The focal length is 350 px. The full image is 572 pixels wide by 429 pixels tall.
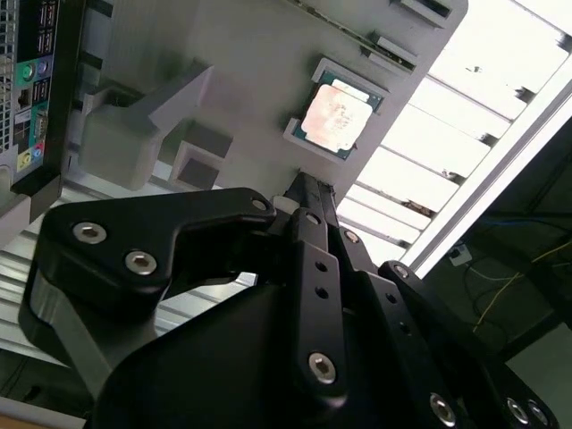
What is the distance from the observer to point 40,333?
0.253ft

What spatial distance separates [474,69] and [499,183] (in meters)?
0.104

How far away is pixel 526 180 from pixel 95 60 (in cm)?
129.6

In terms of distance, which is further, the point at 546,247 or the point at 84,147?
the point at 546,247

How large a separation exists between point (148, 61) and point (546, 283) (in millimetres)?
1543

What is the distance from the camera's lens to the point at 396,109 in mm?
270

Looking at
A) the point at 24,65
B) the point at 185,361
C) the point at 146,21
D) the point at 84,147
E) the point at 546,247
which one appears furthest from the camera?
the point at 546,247

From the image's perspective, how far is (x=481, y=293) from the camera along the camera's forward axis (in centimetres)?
146.1

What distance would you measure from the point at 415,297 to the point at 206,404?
0.072m

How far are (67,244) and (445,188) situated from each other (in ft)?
1.011

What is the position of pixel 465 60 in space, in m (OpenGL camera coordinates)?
(0.133, 0.112, -0.257)

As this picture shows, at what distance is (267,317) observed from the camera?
7.8cm

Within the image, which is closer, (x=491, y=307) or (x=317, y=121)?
(x=317, y=121)

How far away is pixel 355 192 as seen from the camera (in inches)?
12.50

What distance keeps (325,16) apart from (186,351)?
23.7 cm

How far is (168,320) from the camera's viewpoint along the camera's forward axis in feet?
1.360

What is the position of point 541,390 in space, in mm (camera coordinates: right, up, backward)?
(1098, -760, -1498)

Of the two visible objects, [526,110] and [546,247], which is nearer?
[526,110]

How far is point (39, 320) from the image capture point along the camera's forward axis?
0.249 feet

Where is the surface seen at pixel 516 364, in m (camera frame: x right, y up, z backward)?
(1.074, -0.703, -1.622)

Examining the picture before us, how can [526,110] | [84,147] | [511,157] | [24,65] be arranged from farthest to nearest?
[511,157] > [526,110] > [24,65] > [84,147]

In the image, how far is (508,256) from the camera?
131.9 cm

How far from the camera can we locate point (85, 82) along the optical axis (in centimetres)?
27.2
